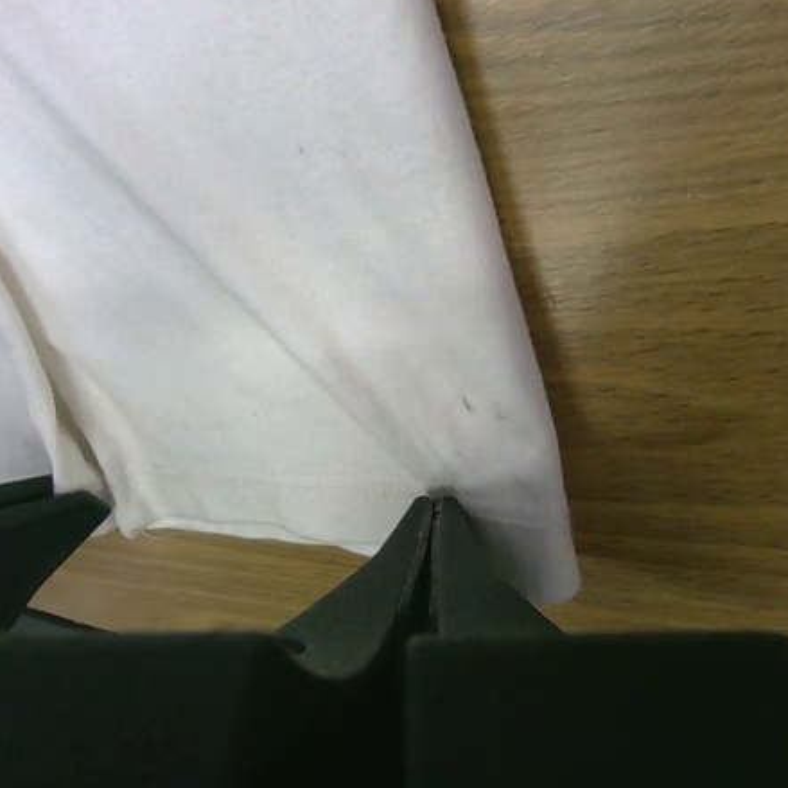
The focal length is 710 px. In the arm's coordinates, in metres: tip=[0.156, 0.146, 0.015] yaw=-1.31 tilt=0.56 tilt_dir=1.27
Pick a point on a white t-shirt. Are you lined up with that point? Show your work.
White t-shirt: at (200, 286)
Going straight down, the gripper lands at: (439, 506)
Gap right in the picture ≈ -0.055 m
Gap up in the picture ≈ 0.041 m
Picture right, in the arm's axes = (cos(yaw), sin(yaw)) = (cos(-1.31), sin(-1.31)) = (0.258, -0.966)
Picture up, in the arm's axes = (-sin(yaw), cos(yaw)) = (0.966, 0.258)
Move = gap right × picture right + gap up × picture up = -0.055 × (0.258, -0.966) + 0.041 × (0.966, 0.258) = (0.025, 0.064) m
New position = tip + move = (0.156, 0.146) + (0.025, 0.064) = (0.181, 0.210) m
Length of the move = √(0.025² + 0.064²) = 0.069 m
Lined up (within 0.02 m)? 0.069 ≥ 0.02, so no
